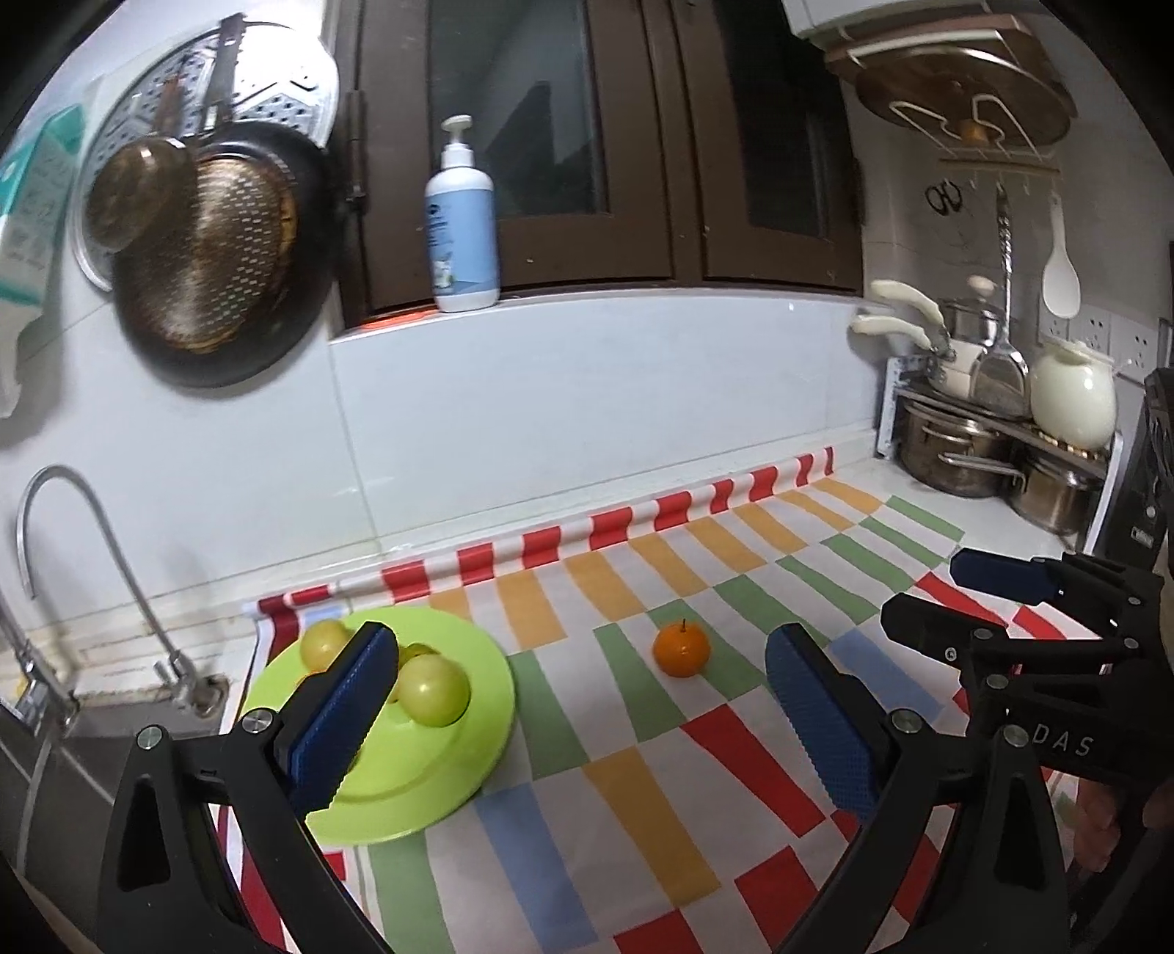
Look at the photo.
Prompt: Which way would a fan aimed from the green tomato at [434, 687] at the orange at [682, 643] push the air, left or right as seen by the camera?
(A) right
(B) left
Response: A

Prompt: Shifting the orange at [682, 643] which way, left or right in the camera view, would widen the horizontal gap between it and the green tomato at [434, 687]?
(A) left
(B) right
Response: B

